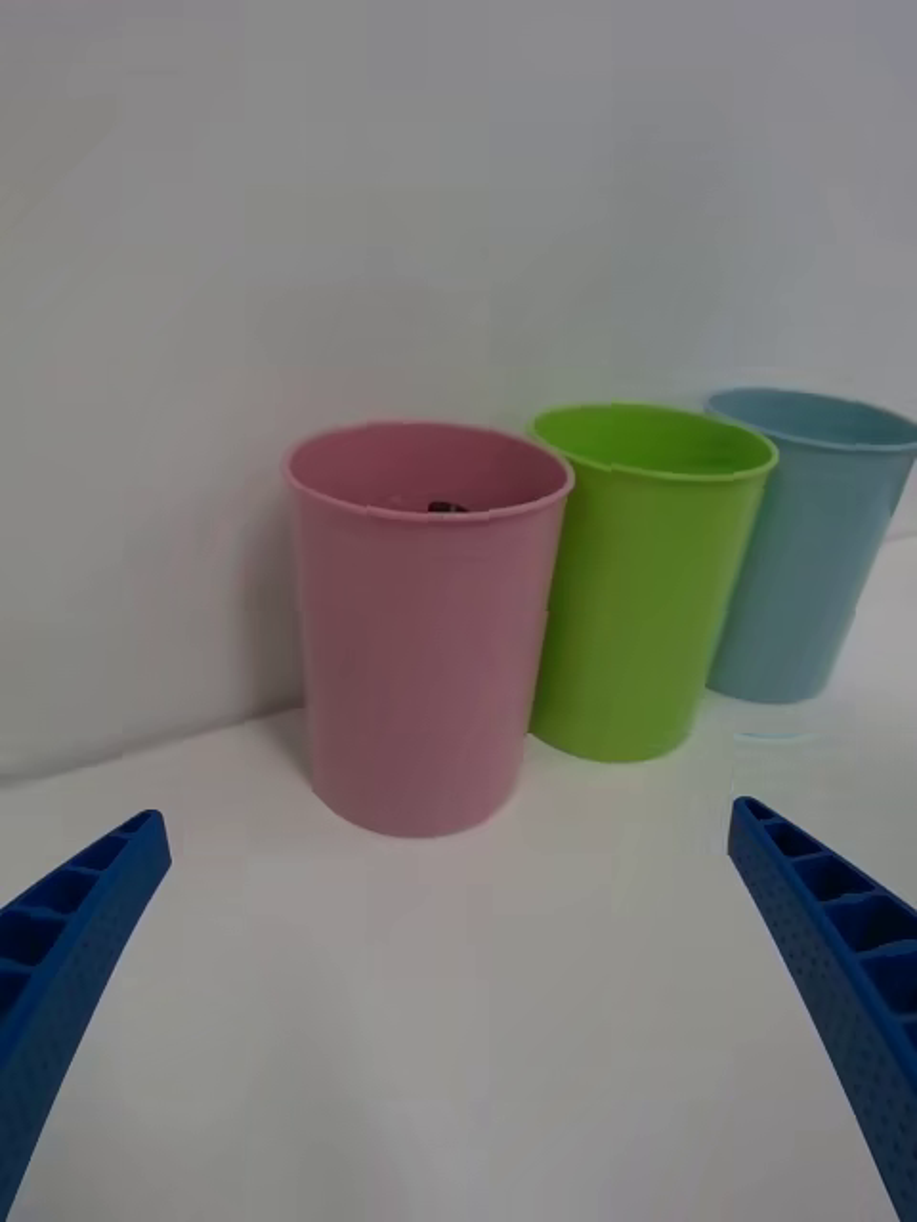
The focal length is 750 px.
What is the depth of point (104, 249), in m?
0.392
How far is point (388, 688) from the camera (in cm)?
42.3
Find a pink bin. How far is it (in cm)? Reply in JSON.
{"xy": [421, 663], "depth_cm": 41.3}
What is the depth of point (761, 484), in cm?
46.8
